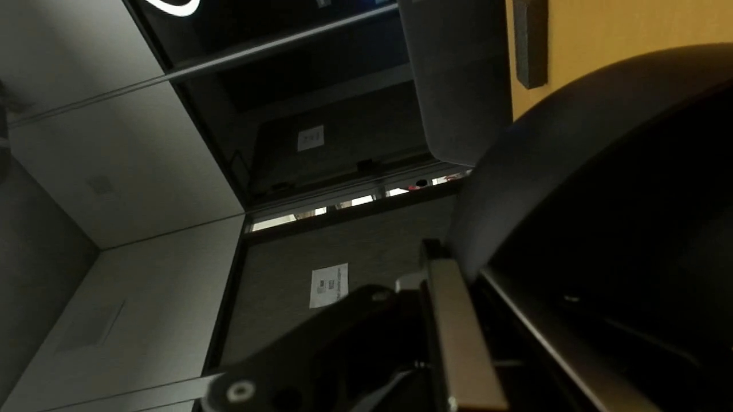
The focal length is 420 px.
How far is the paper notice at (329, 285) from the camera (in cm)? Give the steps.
Physical span ≈ 22.0 cm
Opposite edges: (311, 290), (348, 281)
Span in the image = √((348 − 311)² + (290 − 281)²) = 38 px
Depth = focal length × physical span ÷ span in the image = 420 × 22.0 ÷ 38 = 243.2 cm
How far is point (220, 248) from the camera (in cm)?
279.7
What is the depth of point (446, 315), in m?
0.10
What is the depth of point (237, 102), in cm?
363.3
